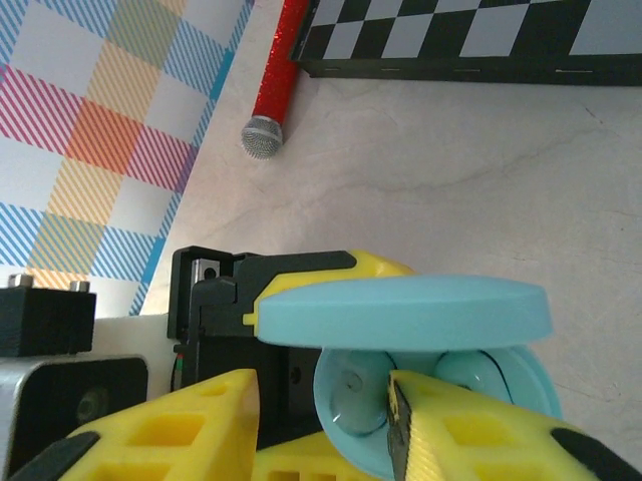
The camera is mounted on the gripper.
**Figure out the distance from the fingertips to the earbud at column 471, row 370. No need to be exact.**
Approximately 0.03 m.

